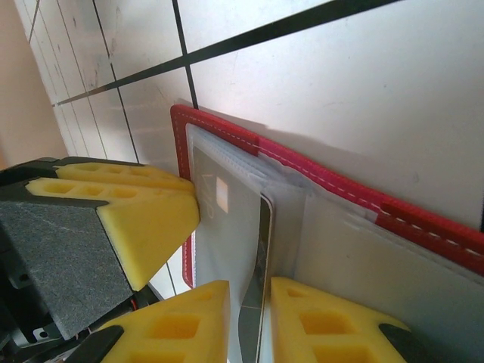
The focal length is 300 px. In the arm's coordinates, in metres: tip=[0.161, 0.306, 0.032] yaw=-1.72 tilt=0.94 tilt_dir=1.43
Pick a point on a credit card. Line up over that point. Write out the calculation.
Credit card: pixel (231, 241)
Where the gripper would land: (256, 290)
Error right in the picture ≈ -0.019 m
Error up in the picture ≈ 0.006 m
Picture right, in the arm's axes = (cos(yaw), sin(yaw)) = (cos(-1.72), sin(-1.72)) = (-0.149, -0.989)
Picture up, in the arm's axes = (-sin(yaw), cos(yaw)) = (0.989, -0.149)
Move = error right × picture right + error up × picture up = -0.019 × (-0.149, -0.989) + 0.006 × (0.989, -0.149) = (0.009, 0.018) m
New position = tip + move = (0.161, 0.306) + (0.009, 0.018) = (0.170, 0.324) m
Distance to move = √(0.009² + 0.018²) = 0.02012 m
Already lined up (within 0.02 m)? 0.02012 ≥ 0.02, so no
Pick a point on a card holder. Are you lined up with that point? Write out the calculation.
Card holder: pixel (318, 171)
Where the gripper would land: (256, 290)
Error right in the picture ≈ 0.008 m
Error up in the picture ≈ 0.041 m
Picture right, in the arm's axes = (cos(yaw), sin(yaw)) = (cos(-1.72), sin(-1.72)) = (-0.149, -0.989)
Picture up, in the arm's axes = (-sin(yaw), cos(yaw)) = (0.989, -0.149)
Move = error right × picture right + error up × picture up = 0.008 × (-0.149, -0.989) + 0.041 × (0.989, -0.149) = (0.039, -0.014) m
New position = tip + move = (0.161, 0.306) + (0.039, -0.014) = (0.200, 0.292) m
Distance to move = √(0.039² + (-0.014)²) = 0.041 m
Lined up (within 0.02 m)? 0.041 ≥ 0.02, so no
